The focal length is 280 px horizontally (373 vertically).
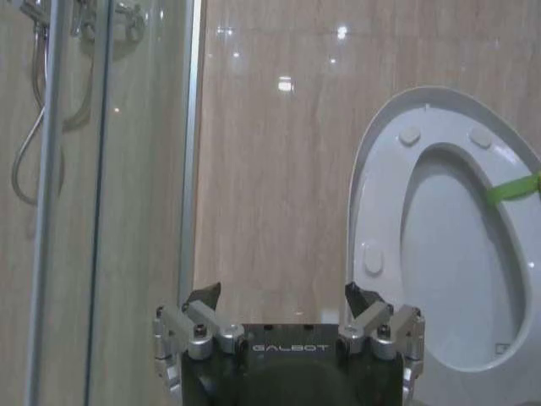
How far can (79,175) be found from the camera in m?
0.418

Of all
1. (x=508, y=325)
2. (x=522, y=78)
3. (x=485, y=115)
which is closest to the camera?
(x=508, y=325)

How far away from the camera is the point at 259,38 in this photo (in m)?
0.869

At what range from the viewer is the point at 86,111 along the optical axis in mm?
418

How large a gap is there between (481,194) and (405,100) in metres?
0.206

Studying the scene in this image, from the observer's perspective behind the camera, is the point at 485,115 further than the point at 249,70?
No

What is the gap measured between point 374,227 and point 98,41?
1.686 feet

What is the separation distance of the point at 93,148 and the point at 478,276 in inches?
27.37

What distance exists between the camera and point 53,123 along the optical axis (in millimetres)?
376

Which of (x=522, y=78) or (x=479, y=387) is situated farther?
(x=522, y=78)

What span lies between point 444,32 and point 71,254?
103.5 cm

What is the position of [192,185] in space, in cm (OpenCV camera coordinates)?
(-24.8, -5.4, 86.2)

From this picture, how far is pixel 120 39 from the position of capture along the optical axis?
49.3cm

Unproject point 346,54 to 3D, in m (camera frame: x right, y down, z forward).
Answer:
(0.230, -0.359, 0.849)

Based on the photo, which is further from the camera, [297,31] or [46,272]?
[297,31]

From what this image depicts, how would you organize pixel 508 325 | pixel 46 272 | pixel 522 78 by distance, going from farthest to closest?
pixel 522 78 > pixel 508 325 > pixel 46 272

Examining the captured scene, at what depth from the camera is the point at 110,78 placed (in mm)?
467

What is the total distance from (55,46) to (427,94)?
676mm

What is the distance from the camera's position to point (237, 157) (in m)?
0.861

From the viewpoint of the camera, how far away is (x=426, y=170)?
1.831 ft

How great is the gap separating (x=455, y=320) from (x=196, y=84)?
80.0 cm

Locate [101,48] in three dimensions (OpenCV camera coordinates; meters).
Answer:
(-0.272, -0.193, 0.440)

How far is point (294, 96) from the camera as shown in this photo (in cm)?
85.5
